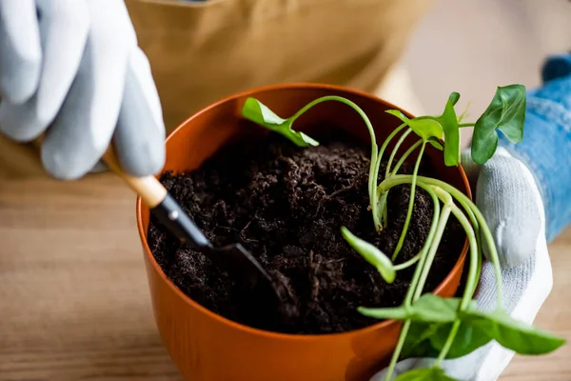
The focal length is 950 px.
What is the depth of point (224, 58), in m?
0.72
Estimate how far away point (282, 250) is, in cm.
55.5
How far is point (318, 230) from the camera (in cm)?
55.2
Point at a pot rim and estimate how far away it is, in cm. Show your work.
Location: (262, 330)
Edges: (139, 199), (462, 265)
Apparent size = √((462 − 139)² + (265 − 199)²) = 330 px
Real size ≈ 16.5 cm
Depth = focal length × real size ÷ apparent size = 950 × 16.5 ÷ 330 = 47.5 cm
